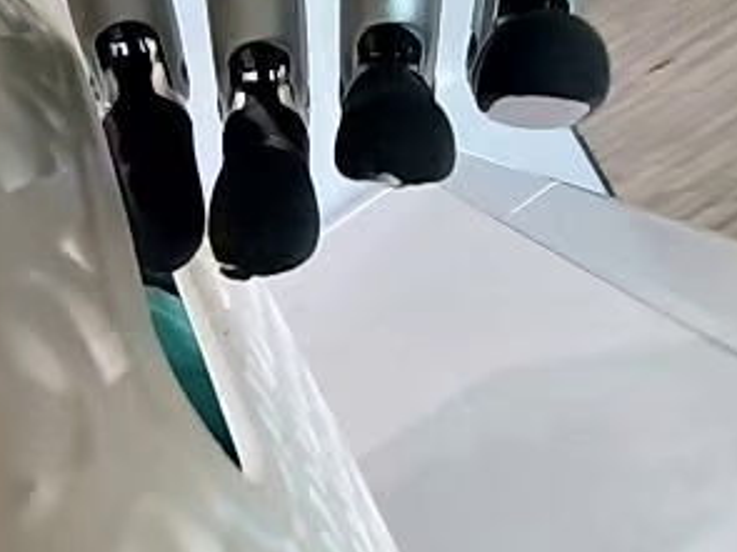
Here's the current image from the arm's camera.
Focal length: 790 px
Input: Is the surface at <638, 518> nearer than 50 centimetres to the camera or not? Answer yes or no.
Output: yes
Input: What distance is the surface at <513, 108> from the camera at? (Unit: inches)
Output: roughly 4.8 inches
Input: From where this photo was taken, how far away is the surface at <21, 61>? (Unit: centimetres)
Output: roughly 7.9 centimetres
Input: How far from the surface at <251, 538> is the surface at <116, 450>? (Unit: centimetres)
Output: roughly 3.2 centimetres
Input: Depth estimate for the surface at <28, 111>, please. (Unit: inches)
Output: roughly 3.0 inches
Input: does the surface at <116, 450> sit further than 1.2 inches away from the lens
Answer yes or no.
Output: yes
